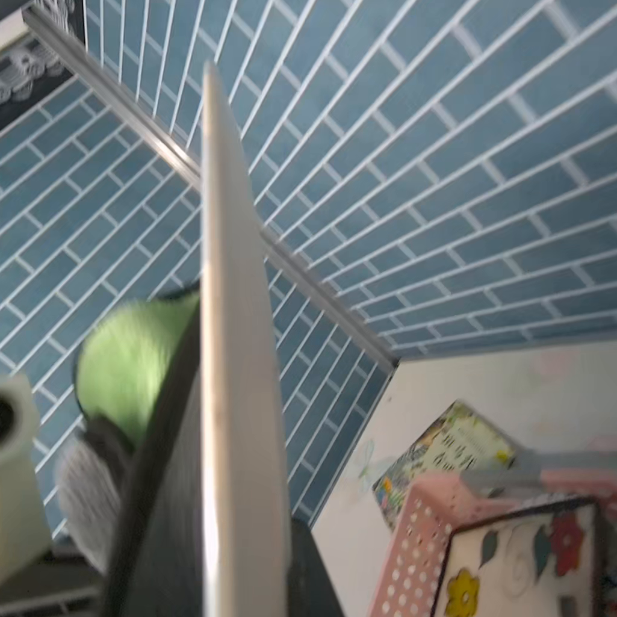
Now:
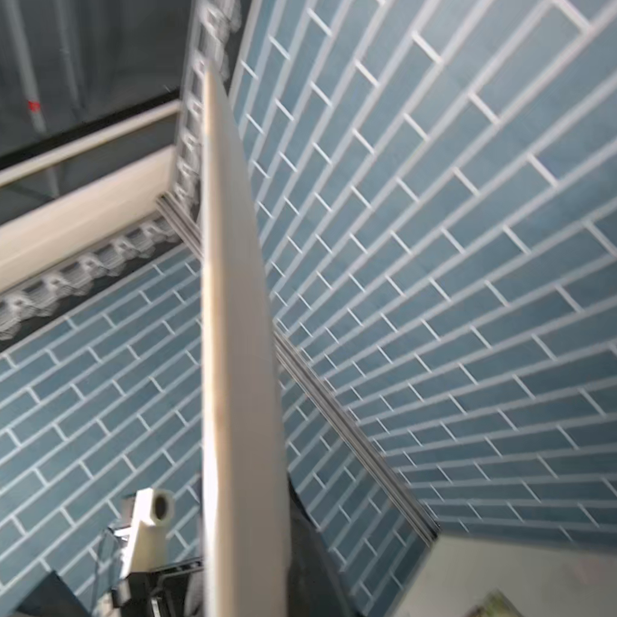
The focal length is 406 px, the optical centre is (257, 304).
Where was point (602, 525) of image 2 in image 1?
[566, 317]
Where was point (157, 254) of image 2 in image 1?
[41, 94]
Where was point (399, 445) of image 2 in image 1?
[356, 280]
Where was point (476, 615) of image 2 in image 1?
[438, 425]
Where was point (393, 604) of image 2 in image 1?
[359, 432]
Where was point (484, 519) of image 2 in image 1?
[443, 338]
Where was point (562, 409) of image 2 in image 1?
[535, 192]
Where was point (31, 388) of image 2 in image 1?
out of view
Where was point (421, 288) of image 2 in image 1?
[368, 64]
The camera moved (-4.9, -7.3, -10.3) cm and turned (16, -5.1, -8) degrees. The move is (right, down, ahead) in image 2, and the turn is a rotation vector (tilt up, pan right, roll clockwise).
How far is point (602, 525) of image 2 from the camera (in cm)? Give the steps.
In image 1: (566, 317)
Lens distortion: small, but non-square pixels can throw off triangulation
Depth ≈ 57.1 cm
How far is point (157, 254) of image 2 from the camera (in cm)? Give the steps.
In image 1: (41, 94)
Lens distortion: small, but non-square pixels can throw off triangulation
Depth ≈ 92.6 cm
